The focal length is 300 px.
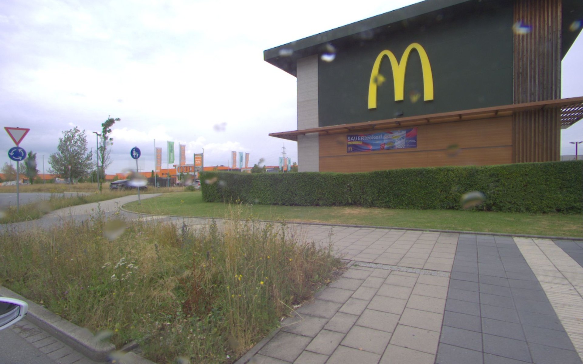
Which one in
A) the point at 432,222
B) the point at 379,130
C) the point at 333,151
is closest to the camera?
the point at 432,222

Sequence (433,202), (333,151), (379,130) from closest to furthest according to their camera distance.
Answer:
(433,202)
(379,130)
(333,151)

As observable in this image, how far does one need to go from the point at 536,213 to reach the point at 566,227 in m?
2.19

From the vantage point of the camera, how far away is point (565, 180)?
8174 millimetres

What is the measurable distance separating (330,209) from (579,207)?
277 inches

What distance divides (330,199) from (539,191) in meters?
6.49

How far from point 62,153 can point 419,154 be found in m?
61.6

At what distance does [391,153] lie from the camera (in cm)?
1650

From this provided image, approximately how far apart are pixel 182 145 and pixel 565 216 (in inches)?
2553

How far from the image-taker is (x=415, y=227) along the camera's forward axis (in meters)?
7.03

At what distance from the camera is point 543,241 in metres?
5.49

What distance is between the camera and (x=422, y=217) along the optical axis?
857 cm

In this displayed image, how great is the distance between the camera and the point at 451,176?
9524 millimetres

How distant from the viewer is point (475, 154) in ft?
47.2

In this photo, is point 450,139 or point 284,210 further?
point 450,139

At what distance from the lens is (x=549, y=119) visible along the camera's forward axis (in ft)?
42.2

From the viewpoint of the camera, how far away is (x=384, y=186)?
35.4 ft

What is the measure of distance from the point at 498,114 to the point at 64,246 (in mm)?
16683

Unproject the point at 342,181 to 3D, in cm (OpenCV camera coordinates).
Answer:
(196, -24, 1165)

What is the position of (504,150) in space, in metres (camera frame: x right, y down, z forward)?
(9.83, -1.64, 13.77)

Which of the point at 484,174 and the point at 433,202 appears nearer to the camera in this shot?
the point at 484,174

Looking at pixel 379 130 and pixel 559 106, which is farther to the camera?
pixel 379 130

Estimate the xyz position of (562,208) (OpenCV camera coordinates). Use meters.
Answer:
(7.57, 0.57, 8.34)
